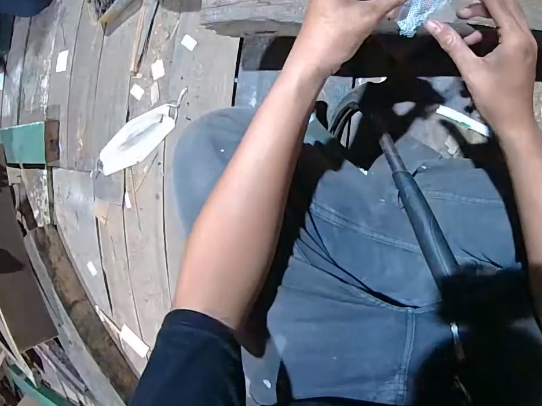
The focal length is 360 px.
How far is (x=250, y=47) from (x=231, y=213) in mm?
372

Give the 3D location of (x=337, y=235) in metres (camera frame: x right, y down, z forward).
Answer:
(0.070, 0.034, 0.370)

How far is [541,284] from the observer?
245 mm

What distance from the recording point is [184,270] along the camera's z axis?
296mm

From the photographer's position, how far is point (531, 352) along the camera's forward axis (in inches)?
10.52

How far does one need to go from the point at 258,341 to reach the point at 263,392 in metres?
0.08

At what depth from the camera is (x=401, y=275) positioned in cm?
39.7

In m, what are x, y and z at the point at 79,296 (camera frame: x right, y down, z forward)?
(-0.517, 0.238, 0.810)

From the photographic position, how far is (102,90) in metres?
0.68

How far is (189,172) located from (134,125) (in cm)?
37.1

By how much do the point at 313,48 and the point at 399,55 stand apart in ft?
0.87

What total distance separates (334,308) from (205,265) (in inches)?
5.63

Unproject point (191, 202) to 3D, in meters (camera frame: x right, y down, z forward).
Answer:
(-0.083, 0.000, 0.358)

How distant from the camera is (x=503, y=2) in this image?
21.7 cm

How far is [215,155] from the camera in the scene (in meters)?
0.34

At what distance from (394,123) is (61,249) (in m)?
0.87

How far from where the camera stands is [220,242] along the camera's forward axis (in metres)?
0.28

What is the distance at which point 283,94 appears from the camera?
27.3cm
